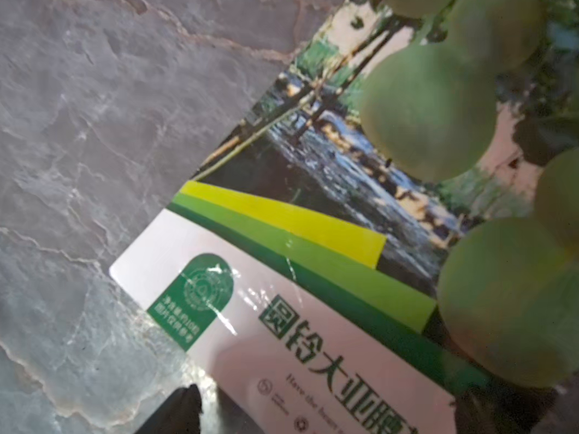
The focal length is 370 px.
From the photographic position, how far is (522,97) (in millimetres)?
98

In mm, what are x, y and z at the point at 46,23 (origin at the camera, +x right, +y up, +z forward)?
(-81, 61, 129)

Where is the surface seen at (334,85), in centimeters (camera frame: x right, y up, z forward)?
(1.4, 3.7, 10.9)

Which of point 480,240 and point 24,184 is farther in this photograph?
point 24,184

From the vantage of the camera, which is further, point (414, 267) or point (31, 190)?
point (31, 190)

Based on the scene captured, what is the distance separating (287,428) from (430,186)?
7.6 centimetres

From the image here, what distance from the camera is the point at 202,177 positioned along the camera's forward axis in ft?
0.373

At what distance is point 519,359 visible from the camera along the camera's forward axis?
0.096 meters

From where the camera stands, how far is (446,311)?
0.099 meters

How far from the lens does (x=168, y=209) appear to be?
0.115m

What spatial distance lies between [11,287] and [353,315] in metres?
0.108

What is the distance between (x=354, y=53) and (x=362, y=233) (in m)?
0.051

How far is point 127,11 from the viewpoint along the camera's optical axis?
124 mm

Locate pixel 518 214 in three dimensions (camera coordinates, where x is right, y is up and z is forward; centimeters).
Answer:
(6.4, 0.1, 9.7)

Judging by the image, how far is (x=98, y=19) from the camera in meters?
0.126

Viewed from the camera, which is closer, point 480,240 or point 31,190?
point 480,240

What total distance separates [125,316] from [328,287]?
0.064 meters

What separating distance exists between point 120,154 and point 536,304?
13.0 centimetres

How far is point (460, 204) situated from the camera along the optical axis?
100mm

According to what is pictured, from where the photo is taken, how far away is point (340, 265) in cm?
10.5

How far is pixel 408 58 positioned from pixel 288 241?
0.203 feet
